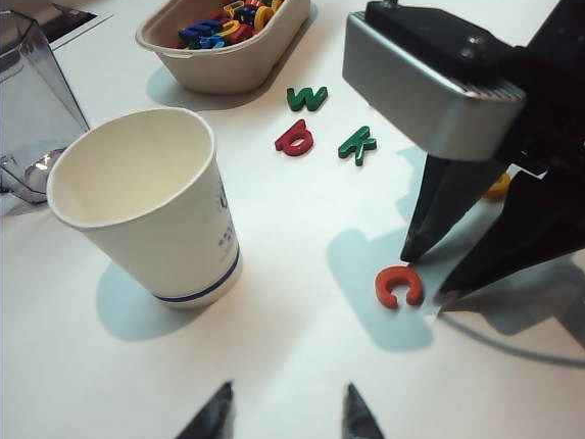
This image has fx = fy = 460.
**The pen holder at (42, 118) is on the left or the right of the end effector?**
left

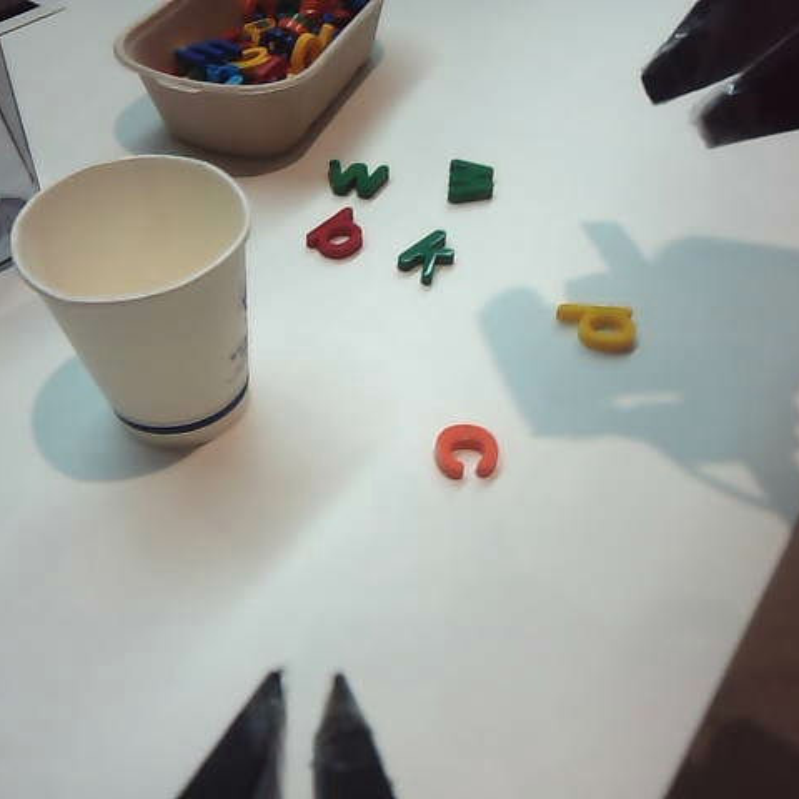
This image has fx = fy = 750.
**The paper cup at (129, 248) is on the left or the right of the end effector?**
left

